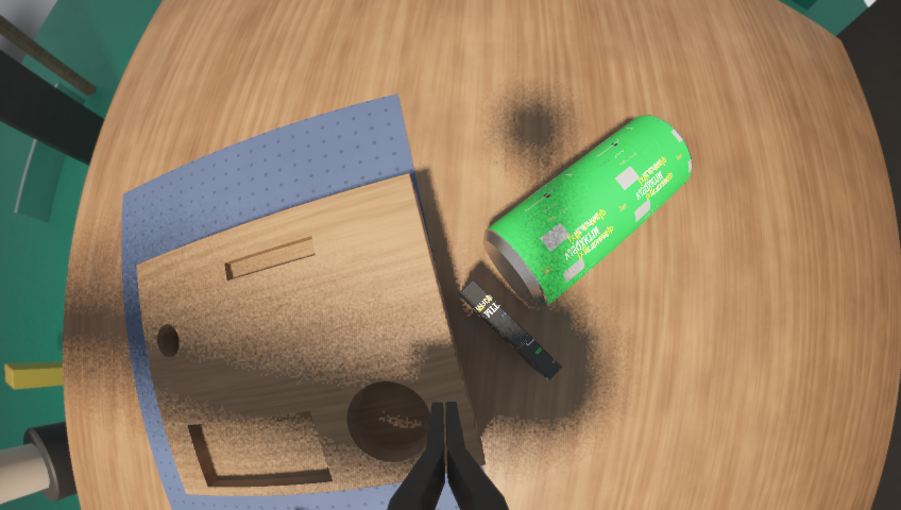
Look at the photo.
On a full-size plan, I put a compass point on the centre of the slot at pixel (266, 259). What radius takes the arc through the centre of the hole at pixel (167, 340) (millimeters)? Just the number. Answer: 90
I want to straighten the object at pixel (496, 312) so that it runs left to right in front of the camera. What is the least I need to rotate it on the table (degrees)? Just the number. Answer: 45
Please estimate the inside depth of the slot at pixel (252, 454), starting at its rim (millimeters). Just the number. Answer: 12
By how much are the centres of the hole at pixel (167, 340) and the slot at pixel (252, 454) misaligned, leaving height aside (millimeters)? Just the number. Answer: 86
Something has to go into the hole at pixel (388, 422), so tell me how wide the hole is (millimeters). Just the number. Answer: 43
